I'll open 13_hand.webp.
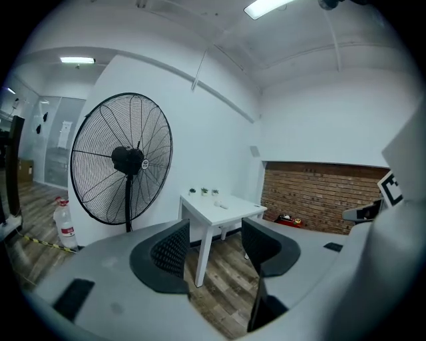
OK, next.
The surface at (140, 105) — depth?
44.9 cm

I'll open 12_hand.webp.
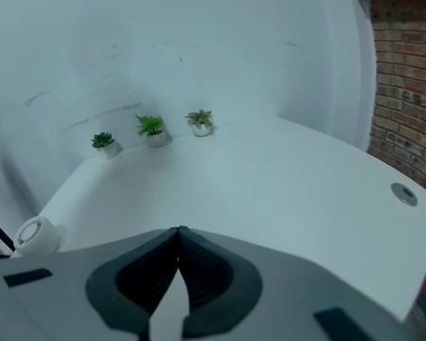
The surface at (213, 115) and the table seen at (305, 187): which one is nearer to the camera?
The table seen at (305, 187)

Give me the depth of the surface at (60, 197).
23.1 cm

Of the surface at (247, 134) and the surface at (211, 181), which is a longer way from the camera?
The surface at (247, 134)

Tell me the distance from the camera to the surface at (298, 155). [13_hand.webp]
123.3 cm

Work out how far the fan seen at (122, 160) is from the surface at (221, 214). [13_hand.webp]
74.4 cm

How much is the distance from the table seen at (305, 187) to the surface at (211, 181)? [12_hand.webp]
17.1 cm

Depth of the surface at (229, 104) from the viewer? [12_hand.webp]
48.7 cm

